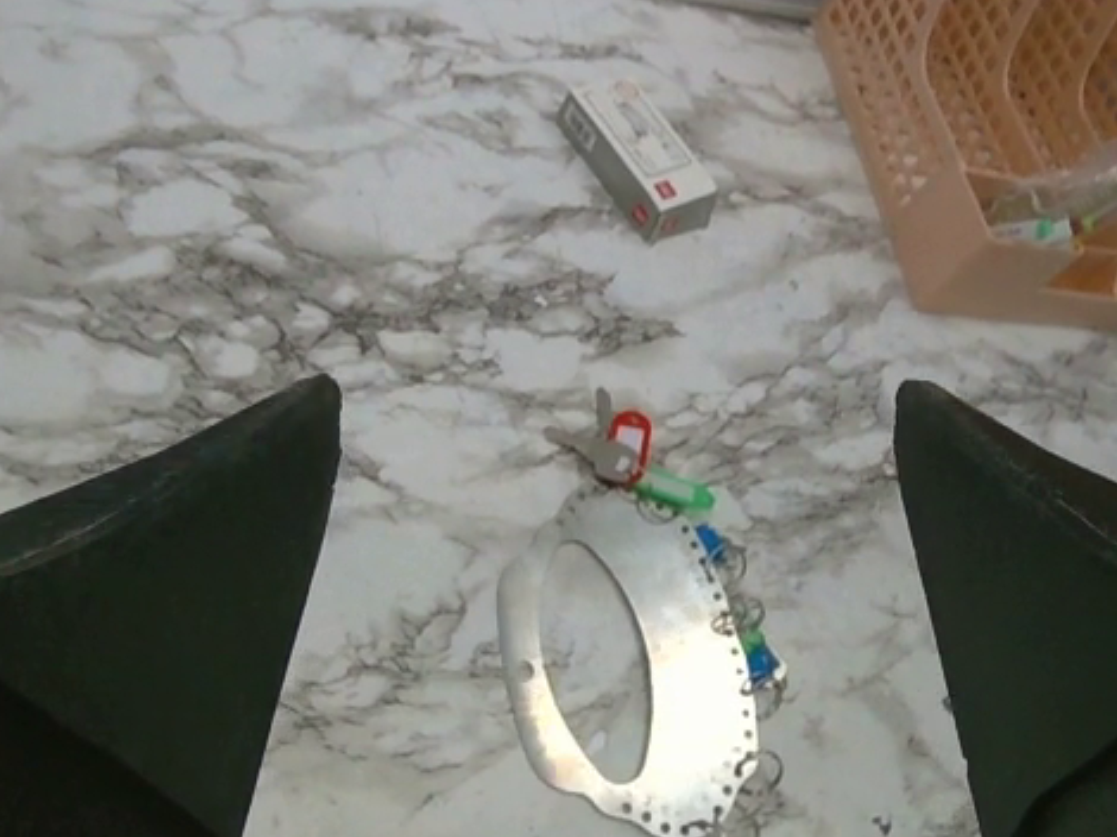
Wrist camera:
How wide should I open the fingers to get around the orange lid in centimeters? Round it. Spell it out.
Orange lid not found.
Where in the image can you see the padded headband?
Not in this picture.
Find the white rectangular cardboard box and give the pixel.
column 640, row 162
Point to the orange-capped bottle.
Orange-capped bottle not found.
